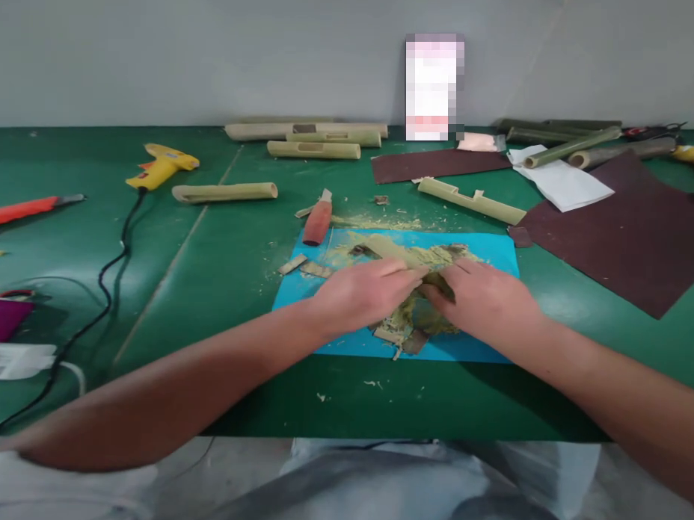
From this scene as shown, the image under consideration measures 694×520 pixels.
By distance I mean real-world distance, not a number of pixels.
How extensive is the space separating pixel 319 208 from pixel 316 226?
4.4cm

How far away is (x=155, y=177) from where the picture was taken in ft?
1.506

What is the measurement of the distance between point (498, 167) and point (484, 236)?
188mm

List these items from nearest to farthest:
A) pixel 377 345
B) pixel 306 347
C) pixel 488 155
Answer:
pixel 306 347 < pixel 377 345 < pixel 488 155

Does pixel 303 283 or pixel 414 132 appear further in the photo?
pixel 414 132

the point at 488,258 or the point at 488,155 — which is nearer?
the point at 488,258

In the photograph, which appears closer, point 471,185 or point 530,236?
point 530,236

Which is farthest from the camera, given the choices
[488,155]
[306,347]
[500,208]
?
[488,155]

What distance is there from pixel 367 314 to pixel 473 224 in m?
0.229

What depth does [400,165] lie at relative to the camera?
15.63 inches

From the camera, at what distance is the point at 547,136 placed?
346 millimetres

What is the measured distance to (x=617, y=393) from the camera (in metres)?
0.142

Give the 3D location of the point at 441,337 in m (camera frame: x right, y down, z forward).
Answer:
(0.103, 0.114, 0.245)

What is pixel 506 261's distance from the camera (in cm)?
27.0

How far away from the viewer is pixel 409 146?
1.375 ft

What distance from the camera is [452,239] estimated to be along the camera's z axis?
0.300 metres

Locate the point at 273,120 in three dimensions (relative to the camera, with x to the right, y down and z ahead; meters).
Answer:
(-0.129, -0.339, 0.476)

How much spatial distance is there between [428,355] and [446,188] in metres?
0.291

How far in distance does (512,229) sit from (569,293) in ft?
0.430

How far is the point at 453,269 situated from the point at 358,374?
175mm

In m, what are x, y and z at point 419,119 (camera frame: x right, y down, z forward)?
(0.129, -0.339, 0.410)

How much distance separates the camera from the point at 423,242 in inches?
12.21

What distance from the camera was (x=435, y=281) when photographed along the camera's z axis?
0.820 ft
